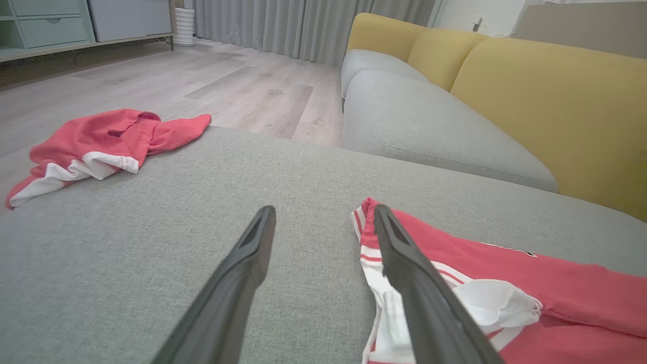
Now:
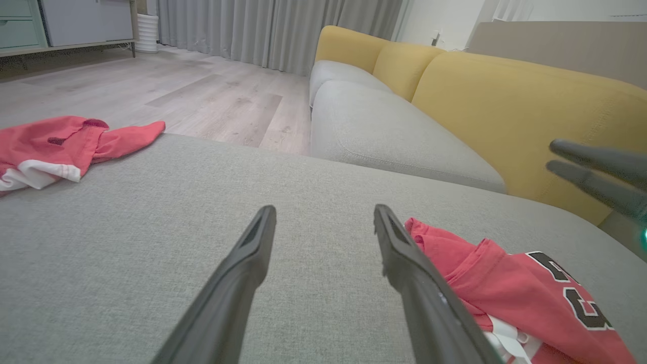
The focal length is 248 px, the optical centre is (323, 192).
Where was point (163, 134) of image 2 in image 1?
[209, 127]
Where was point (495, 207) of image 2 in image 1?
[552, 209]
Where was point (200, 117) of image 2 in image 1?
[235, 109]
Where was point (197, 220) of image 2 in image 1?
[250, 214]
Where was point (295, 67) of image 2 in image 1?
[326, 58]
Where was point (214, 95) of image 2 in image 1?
[248, 87]
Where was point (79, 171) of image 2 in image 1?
[137, 162]
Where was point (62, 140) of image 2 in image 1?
[120, 133]
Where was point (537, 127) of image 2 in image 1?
[597, 121]
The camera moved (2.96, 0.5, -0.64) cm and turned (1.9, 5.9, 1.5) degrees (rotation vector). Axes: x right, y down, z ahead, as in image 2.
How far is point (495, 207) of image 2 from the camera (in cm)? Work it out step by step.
Same point in image 1: (552, 209)
Lens distortion: too large to triangulate
Depth ≈ 45.0 cm
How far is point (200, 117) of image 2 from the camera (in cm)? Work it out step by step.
Same point in image 1: (235, 109)
Lens distortion: small
Without the rotation = (235, 109) rotated by (-1.9, -5.9, -1.5) degrees = (204, 117)
Disparity in x = 204 - 200 = 4 px, too small to triangulate
Depth ≈ 145.7 cm
